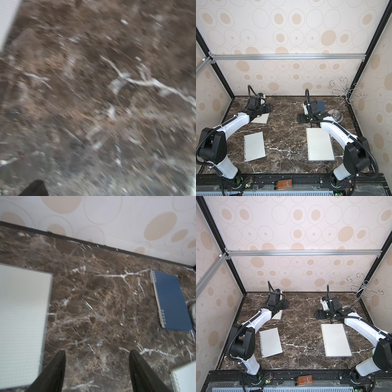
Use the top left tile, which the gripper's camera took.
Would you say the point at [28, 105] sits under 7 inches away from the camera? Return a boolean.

False

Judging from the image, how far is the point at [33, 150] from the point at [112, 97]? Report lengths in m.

About 0.138 metres.

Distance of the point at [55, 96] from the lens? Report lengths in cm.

About 31.3 centimetres.

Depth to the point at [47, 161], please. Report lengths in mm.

About 307 millimetres.

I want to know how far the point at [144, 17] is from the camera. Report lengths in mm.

About 266 millimetres.

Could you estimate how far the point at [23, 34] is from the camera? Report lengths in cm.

About 35.2 centimetres.

